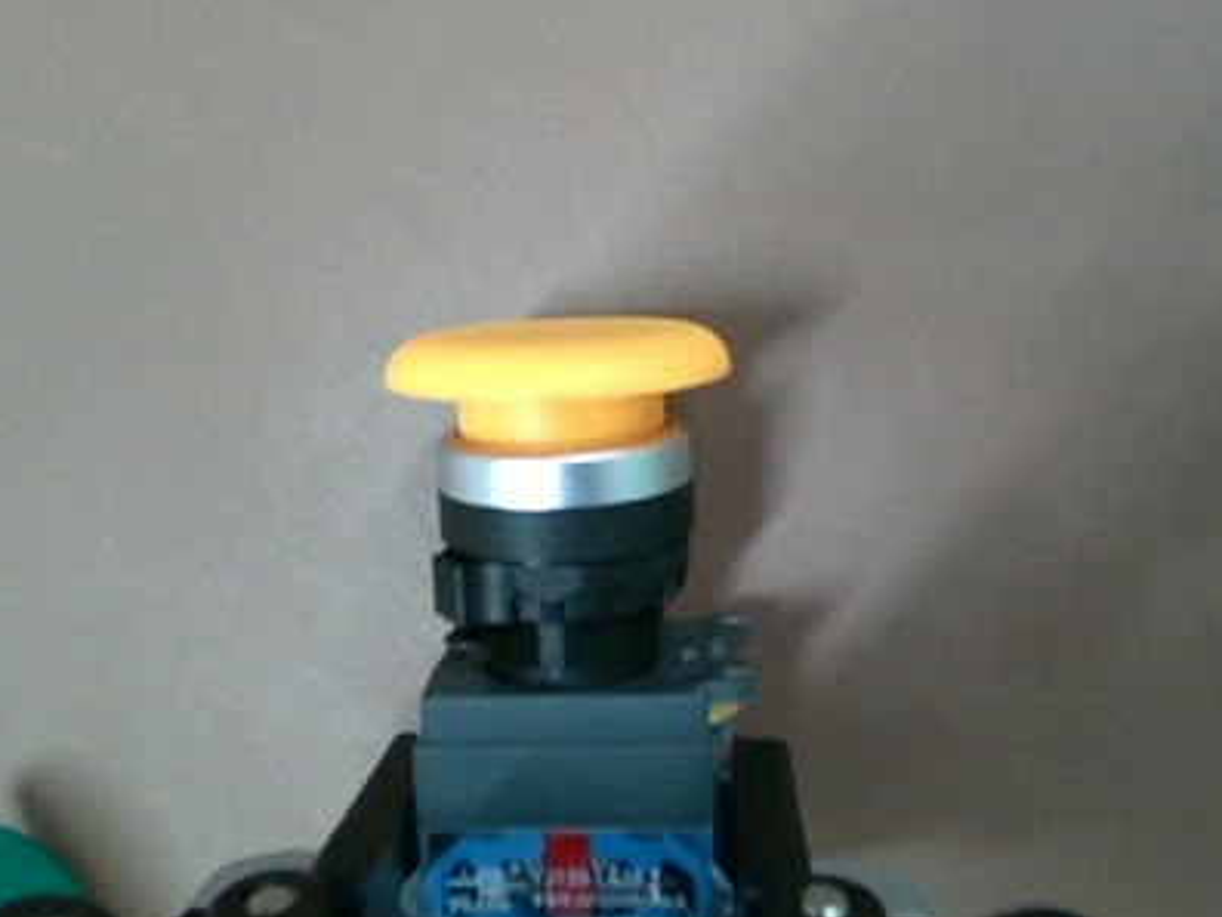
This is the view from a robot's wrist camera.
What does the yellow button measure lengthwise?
Roughly 36 mm

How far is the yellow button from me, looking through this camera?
Roughly 129 mm

